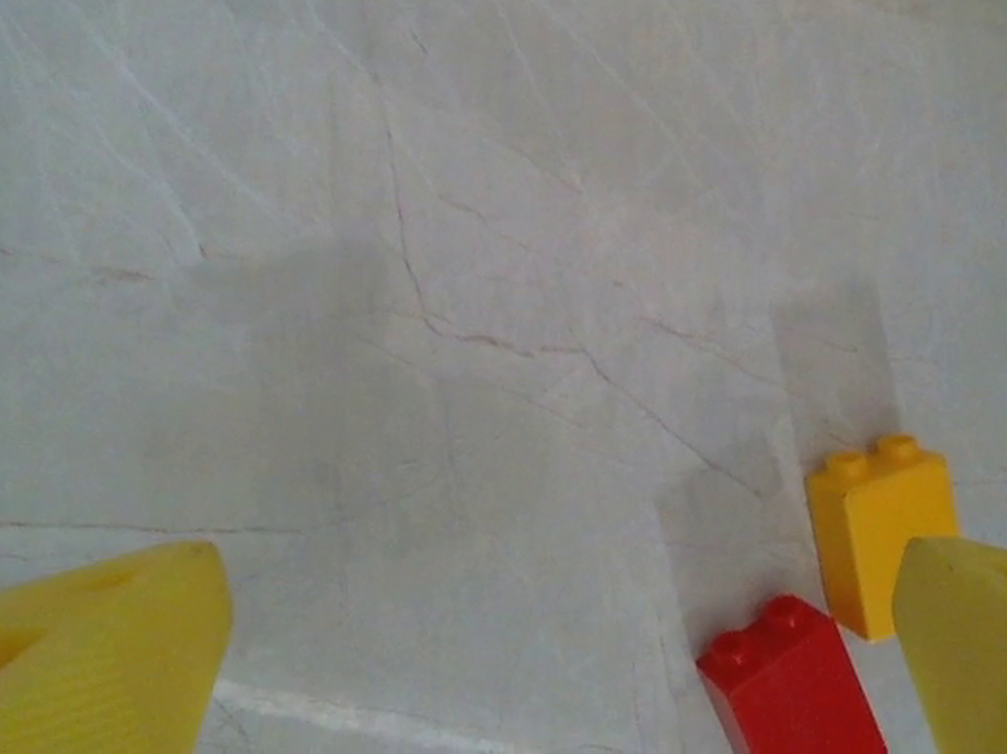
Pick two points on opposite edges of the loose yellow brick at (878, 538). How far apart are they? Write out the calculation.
Real span ~ 3.5 cm
Edge pixels: (818, 550), (957, 524)
Span in the image = sqrt((957 - 818)**2 + (550 - 524)**2) = 141 px
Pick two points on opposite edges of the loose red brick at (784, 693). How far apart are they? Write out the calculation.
Real span ~ 3.4 cm
Edge pixels: (722, 719), (853, 665)
Span in the image = sqrt((853 - 722)**2 + (719 - 665)**2) = 142 px
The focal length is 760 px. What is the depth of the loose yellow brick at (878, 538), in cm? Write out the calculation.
Depth = focal length * real span / span in the image = 760 * 3.5 / 141 = 18.9 cm
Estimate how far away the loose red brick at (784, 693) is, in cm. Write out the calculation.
Depth = focal length * real span / span in the image = 760 * 3.4 / 142 = 18.2 cm
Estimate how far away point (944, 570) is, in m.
0.082
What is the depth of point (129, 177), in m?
0.144
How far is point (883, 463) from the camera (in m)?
0.185
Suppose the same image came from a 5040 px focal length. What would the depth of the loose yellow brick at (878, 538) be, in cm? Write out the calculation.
Depth = focal length * real span / span in the image = 5040 * 3.5 / 141 = 125.1 cm
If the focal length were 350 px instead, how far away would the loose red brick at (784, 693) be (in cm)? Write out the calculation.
Depth = focal length * real span / span in the image = 350 * 3.4 / 142 = 8.4 cm
